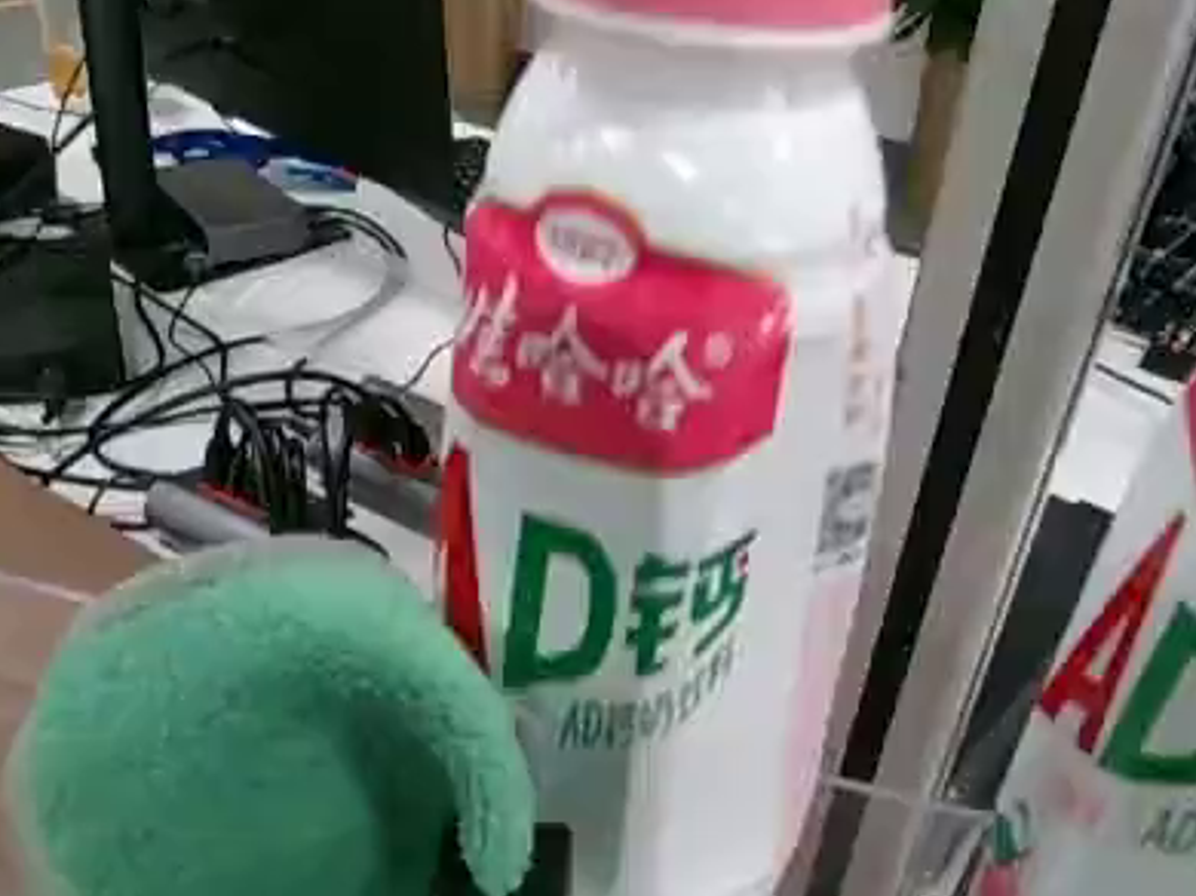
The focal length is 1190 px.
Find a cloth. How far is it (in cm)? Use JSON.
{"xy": [268, 765], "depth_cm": 14.6}
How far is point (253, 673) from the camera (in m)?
0.141
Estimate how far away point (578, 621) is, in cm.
14.8
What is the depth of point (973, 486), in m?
0.282
